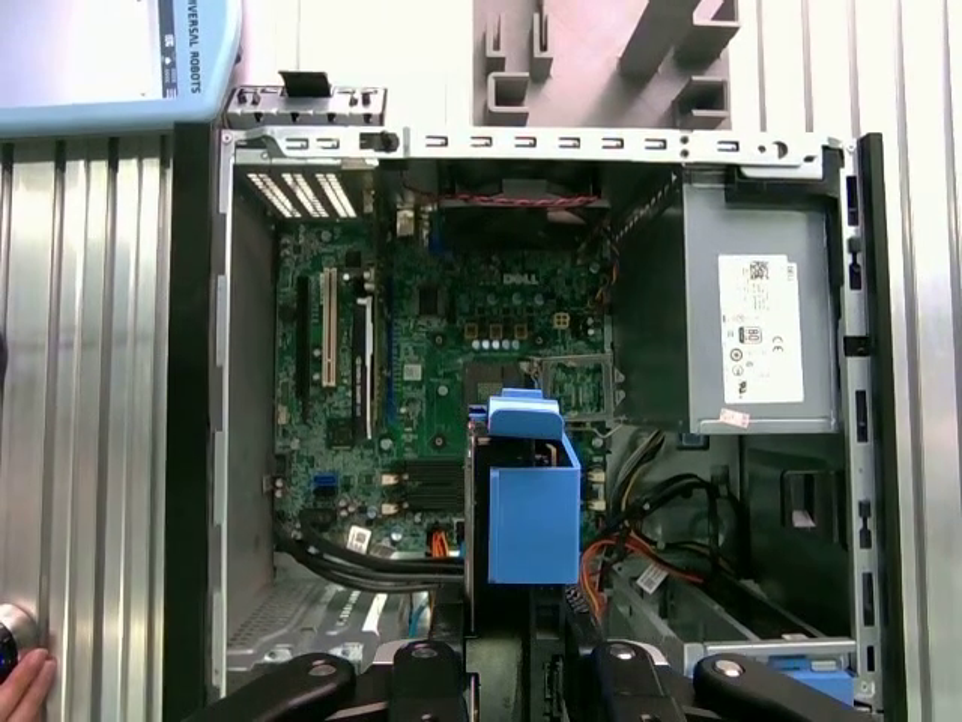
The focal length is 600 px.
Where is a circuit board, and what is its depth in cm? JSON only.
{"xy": [402, 331], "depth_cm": 44.2}
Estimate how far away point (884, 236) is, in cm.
30.0
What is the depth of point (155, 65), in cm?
43.4
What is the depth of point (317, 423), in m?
0.43
